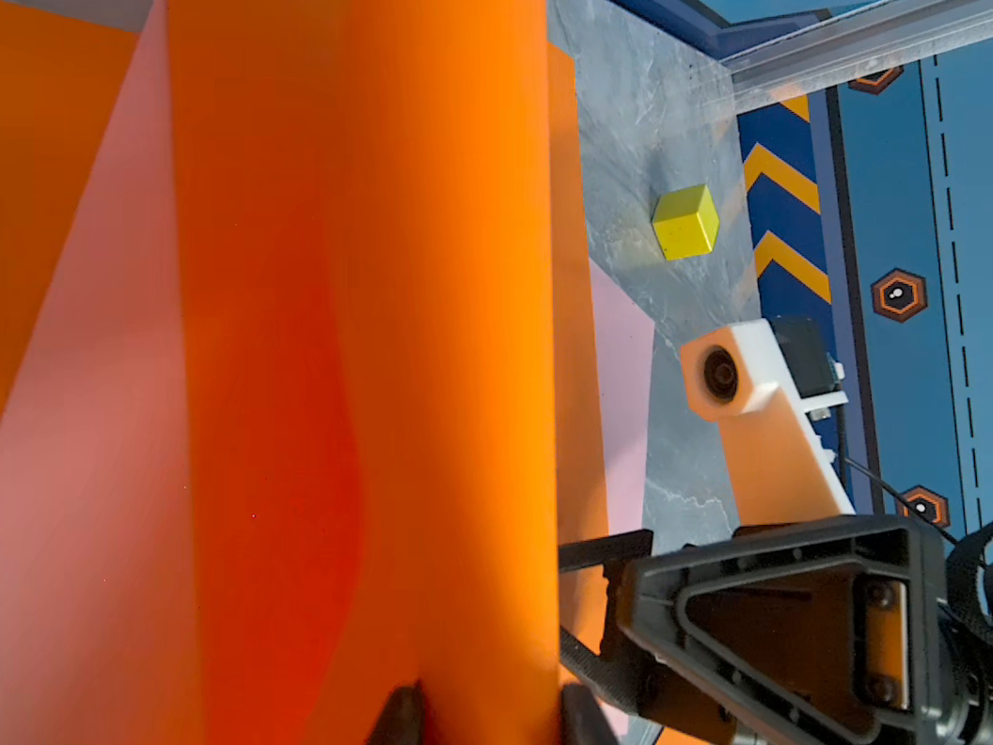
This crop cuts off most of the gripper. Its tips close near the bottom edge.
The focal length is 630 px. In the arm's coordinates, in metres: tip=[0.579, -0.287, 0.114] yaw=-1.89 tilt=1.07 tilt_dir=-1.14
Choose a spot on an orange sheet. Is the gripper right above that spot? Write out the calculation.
Orange sheet: pixel (10, 74)
Where the gripper would land: (187, 634)
Error right in the image ~ -0.048 m
Error up in the image ~ 0.110 m
Image right, in the arm's axes = (cos(yaw), sin(yaw)) = (cos(-1.89), sin(-1.89)) = (-0.314, -0.949)
Image up, in the arm's axes = (-sin(yaw), cos(yaw)) = (0.949, -0.314)
Move = error right * image right + error up * image up = -0.048 * (-0.314, -0.949) + 0.110 * (0.949, -0.314) = (0.119, 0.011) m
New position = tip + move = (0.579, -0.287) + (0.119, 0.011) = (0.698, -0.276) m
Length of the move = sqrt(0.119**2 + 0.011**2) = 0.120 m
Lined up (within 0.02 m)? 0.120 >= 0.02, so no
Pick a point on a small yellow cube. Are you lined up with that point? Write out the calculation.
Small yellow cube: pixel (687, 219)
Where the gripper would land: (187, 634)
Error right in the image ~ 0.278 m
Error up in the image ~ 0.179 m
Image right, in the arm's axes = (cos(yaw), sin(yaw)) = (cos(-1.89), sin(-1.89)) = (-0.314, -0.949)
Image up, in the arm's axes = (-sin(yaw), cos(yaw)) = (0.949, -0.314)
Move = error right * image right + error up * image up = 0.278 * (-0.314, -0.949) + 0.179 * (0.949, -0.314) = (0.083, -0.320) m
New position = tip + move = (0.579, -0.287) + (0.083, -0.320) = (0.662, -0.607) m
Length of the move = sqrt(0.083**2 + (-0.320)**2) = 0.331 m
Lined up (within 0.02 m)? 0.331 >= 0.02, so no
